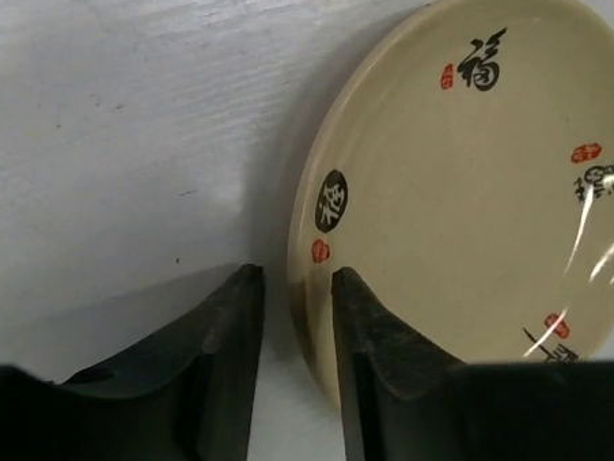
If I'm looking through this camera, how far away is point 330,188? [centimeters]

About 14.6 centimeters from the camera.

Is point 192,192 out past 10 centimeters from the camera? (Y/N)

Y

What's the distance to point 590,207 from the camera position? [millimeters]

The depth is 201 millimeters.

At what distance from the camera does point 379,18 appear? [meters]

About 0.149 meters.

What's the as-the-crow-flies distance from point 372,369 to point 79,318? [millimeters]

About 84 millimeters, straight-line.

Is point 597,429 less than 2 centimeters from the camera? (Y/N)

N

